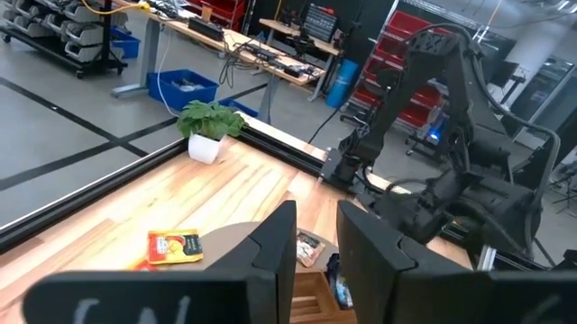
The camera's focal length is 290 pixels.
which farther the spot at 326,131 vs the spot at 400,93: the spot at 326,131
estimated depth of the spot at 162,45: 325.5 centimeters
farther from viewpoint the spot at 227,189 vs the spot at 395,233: the spot at 227,189
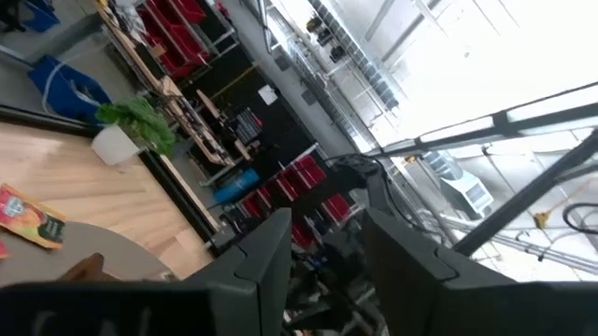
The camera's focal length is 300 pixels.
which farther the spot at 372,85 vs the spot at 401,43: the spot at 372,85
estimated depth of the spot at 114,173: 57.5 centimeters
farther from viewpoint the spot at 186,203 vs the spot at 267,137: the spot at 267,137
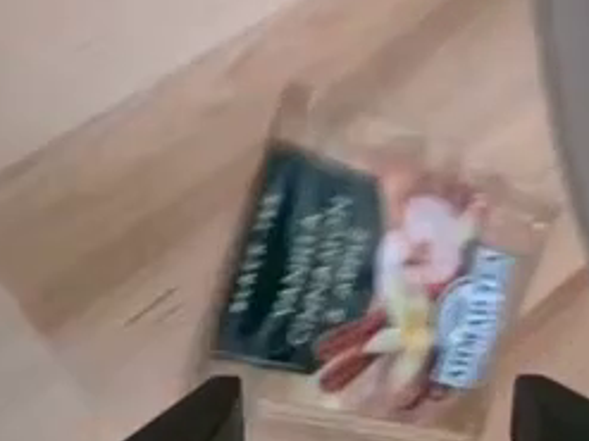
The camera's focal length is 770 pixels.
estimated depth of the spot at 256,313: 15.1 centimeters
